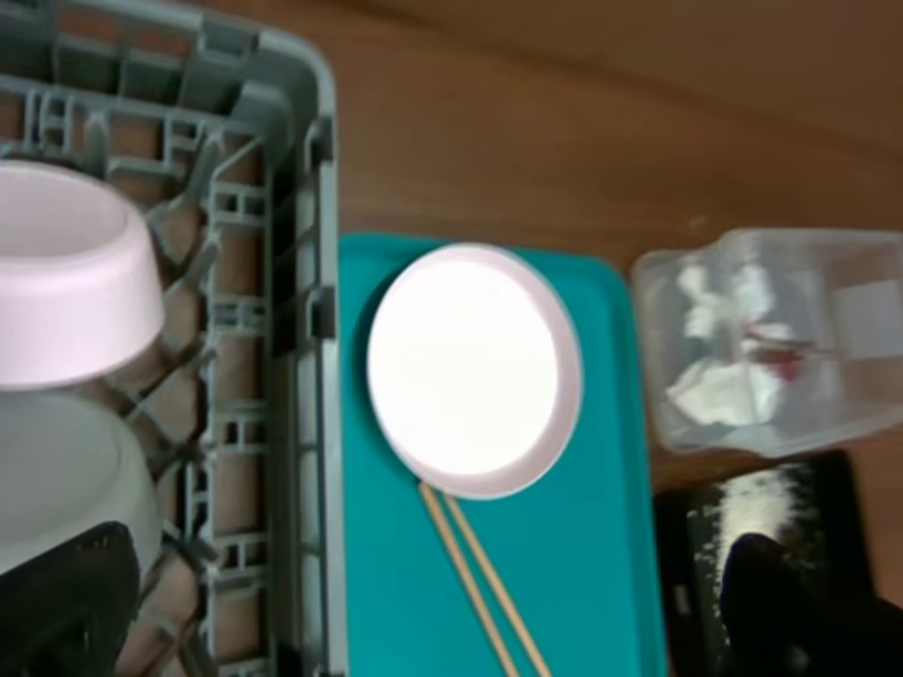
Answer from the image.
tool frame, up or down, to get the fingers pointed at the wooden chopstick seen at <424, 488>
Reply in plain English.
Move down.
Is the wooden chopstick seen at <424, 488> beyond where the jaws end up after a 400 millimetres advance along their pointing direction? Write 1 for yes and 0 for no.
0
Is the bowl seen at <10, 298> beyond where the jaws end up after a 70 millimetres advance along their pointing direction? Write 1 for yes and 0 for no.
1
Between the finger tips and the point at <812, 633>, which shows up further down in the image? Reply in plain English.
The point at <812, 633> is further down in the image.
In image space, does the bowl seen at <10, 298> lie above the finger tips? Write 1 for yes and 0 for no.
1.
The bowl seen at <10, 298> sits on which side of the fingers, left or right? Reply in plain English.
Should be left.
